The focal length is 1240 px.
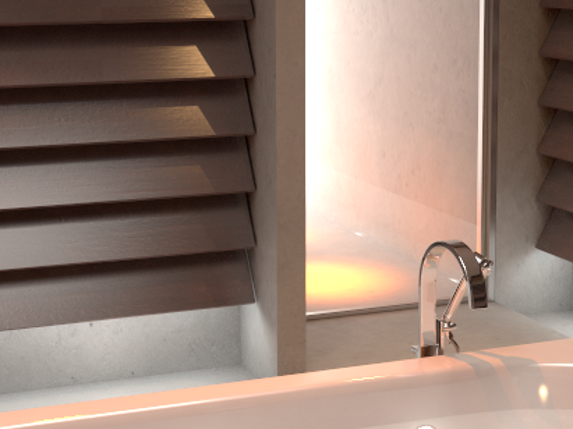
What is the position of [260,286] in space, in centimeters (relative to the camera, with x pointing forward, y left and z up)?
(412, 9, -23)

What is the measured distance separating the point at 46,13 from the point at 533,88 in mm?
1999

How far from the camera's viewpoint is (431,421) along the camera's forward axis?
253cm

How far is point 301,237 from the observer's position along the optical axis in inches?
157

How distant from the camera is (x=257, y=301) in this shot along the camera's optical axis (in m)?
4.16

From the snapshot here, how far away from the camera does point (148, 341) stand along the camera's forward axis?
422 cm

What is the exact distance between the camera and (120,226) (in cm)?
398

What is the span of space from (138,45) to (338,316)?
1.38m

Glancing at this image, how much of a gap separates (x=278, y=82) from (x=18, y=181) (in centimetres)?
86

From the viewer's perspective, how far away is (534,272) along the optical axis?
494 cm

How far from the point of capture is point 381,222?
15.4 feet

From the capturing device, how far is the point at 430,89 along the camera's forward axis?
183 inches

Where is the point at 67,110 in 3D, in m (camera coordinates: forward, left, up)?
(3.84, 0.69, 0.32)

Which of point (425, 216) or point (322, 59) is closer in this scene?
point (322, 59)

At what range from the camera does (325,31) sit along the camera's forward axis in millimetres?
4449

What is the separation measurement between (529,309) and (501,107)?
0.82m

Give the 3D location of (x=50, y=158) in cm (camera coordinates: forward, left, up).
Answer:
(387, 74, 18)

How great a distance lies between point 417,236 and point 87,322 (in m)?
1.34

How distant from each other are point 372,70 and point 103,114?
1.14m
